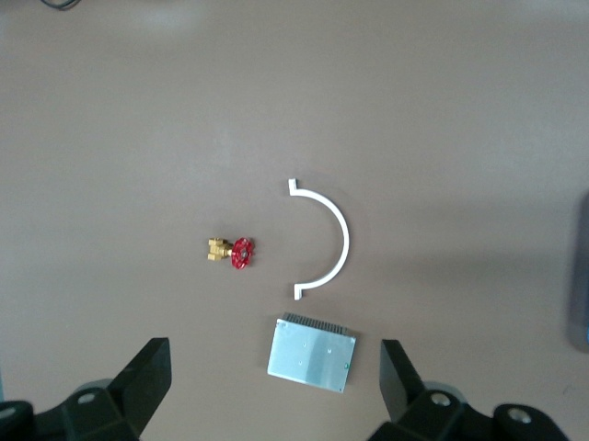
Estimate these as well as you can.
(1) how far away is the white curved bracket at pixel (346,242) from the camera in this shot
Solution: The camera is 56.6 cm from the white curved bracket at pixel (346,242).
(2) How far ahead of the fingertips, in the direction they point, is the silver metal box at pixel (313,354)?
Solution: Close to 40.0 cm.
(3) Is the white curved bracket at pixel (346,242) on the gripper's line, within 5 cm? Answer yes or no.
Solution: no
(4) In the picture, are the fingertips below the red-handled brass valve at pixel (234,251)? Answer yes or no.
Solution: Yes.
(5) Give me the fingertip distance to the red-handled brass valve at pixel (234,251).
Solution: I estimate 42.2 cm.
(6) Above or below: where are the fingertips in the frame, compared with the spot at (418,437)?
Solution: The fingertips appear above the spot at (418,437) in the frame.
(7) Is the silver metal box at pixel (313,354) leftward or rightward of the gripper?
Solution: Right, as far as I can tell.
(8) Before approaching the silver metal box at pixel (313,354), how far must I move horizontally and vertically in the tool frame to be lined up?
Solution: To line the gripper up with the silver metal box at pixel (313,354) in its own frame, it should move 3.5 cm to the right and 18.5 cm down.
